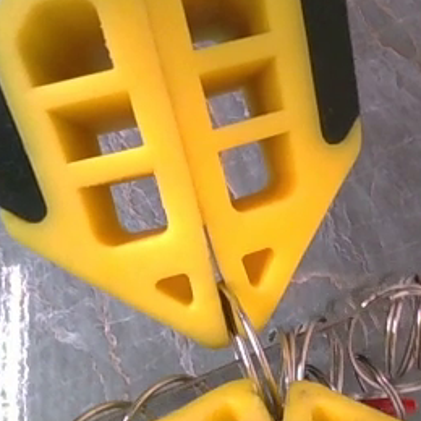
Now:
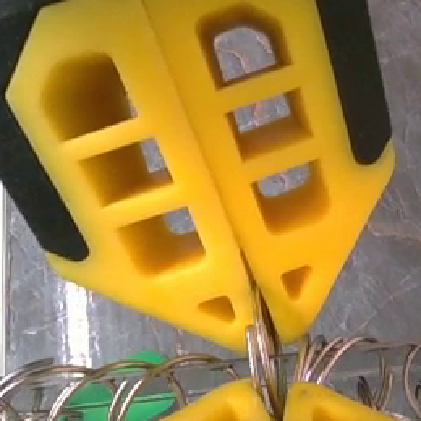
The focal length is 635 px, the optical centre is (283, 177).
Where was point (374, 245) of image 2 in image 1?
[337, 297]
